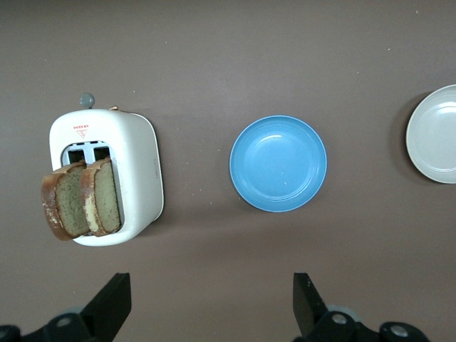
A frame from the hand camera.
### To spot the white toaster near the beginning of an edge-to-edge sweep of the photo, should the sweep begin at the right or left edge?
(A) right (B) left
B

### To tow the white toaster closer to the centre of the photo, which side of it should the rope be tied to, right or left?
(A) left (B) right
B

